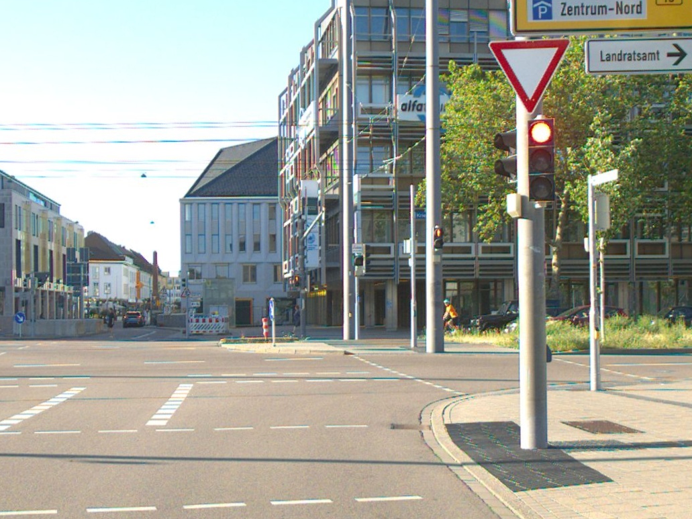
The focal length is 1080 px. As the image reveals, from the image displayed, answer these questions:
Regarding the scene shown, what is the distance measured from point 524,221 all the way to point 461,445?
2304 inches

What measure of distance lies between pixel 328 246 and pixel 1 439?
2402 inches

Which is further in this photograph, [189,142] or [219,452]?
[189,142]

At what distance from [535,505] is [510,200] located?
61.2 metres

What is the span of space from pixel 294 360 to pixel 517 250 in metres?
42.6

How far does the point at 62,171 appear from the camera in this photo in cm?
3613

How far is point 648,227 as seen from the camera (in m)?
75.9

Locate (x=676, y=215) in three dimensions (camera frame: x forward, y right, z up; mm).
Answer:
(65063, 19529, 2455)

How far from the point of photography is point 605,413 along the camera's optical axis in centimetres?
1432

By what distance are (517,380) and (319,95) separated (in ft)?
158

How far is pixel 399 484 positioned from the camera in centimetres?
912

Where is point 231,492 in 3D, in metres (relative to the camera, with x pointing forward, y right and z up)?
(8.57, -0.92, -1.77)

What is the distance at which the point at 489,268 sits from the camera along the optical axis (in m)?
68.1

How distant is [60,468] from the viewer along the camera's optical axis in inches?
385

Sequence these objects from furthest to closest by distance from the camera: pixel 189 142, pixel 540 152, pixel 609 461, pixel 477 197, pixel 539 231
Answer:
pixel 477 197, pixel 539 231, pixel 540 152, pixel 189 142, pixel 609 461

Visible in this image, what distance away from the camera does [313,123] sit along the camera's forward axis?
222 feet

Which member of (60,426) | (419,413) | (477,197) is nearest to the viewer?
(60,426)

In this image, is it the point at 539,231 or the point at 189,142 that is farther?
the point at 539,231

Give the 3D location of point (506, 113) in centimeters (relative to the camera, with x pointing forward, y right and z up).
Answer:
(6186, 902, 780)

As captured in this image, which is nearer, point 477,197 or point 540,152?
point 540,152

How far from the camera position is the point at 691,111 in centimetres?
6530

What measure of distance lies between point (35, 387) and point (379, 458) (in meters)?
10.2

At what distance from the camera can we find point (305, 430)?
1282 centimetres
